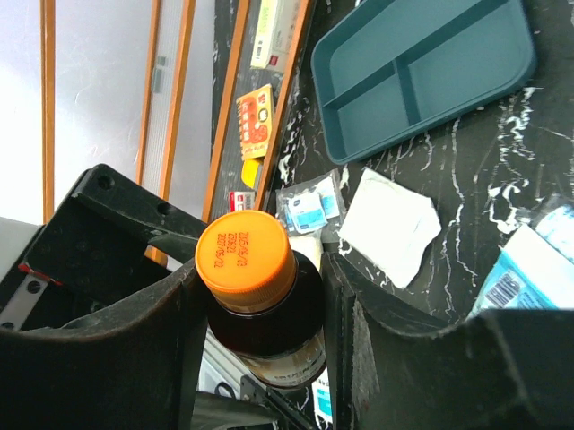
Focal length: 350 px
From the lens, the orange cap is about 10.3cm away.
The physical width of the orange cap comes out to 2.7cm.
